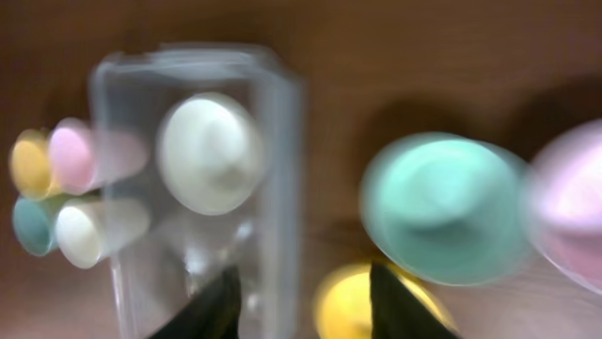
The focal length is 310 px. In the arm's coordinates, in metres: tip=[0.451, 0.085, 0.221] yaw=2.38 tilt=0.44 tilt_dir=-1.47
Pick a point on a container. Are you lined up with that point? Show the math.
Container: pixel (193, 243)
Going straight down, the gripper lands at: (376, 171)
Gap right in the picture ≈ -0.237 m
Gap up in the picture ≈ -0.112 m
Picture right, in the arm's axes = (cos(yaw), sin(yaw)) = (cos(2.38), sin(2.38)) = (-0.724, 0.690)
Picture up, in the arm's axes = (-sin(yaw), cos(yaw)) = (-0.690, -0.724)
Move = gap right × picture right + gap up × picture up = -0.237 × (-0.724, 0.690) + (-0.112) × (-0.690, -0.724) = (0.249, -0.082) m
Target = tip + move = (0.451, 0.085) + (0.249, -0.082) = (0.700, 0.003) m
Distance to move = √(0.249² + (-0.082)²) = 0.262 m
Lined up (within 0.02 m)? 0.262 ≥ 0.02, so no
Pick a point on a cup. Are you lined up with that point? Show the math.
Cup: pixel (92, 235)
Going straight down, the gripper lands at: (376, 171)
Gap right in the picture ≈ -0.343 m
Gap up in the picture ≈ -0.094 m
Picture right, in the arm's axes = (cos(yaw), sin(yaw)) = (cos(2.38), sin(2.38)) = (-0.724, 0.690)
Picture up, in the arm's axes = (-sin(yaw), cos(yaw)) = (-0.690, -0.724)
Move = gap right × picture right + gap up × picture up = -0.343 × (-0.724, 0.690) + (-0.094) × (-0.690, -0.724) = (0.313, -0.169) m
Target = tip + move = (0.451, 0.085) + (0.313, -0.169) = (0.764, -0.084) m
Distance to move = √(0.313² + (-0.169)²) = 0.356 m
Lined up (within 0.02 m)? 0.356 ≥ 0.02, so no
